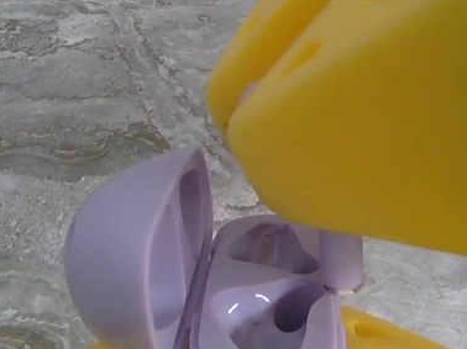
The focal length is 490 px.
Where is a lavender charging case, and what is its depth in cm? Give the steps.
Location: (245, 296)
Endpoints: (67, 279), (340, 321)
Span in pixels = sqrt((340 - 67)^2 + (321 - 279)^2) = 276 px
True span: about 3.6 cm
Distance = focal length * true span / span in pixels = 490 * 3.6 / 276 = 6.4 cm
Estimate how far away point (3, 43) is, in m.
0.332
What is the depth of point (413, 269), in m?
0.335
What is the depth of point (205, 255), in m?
0.083
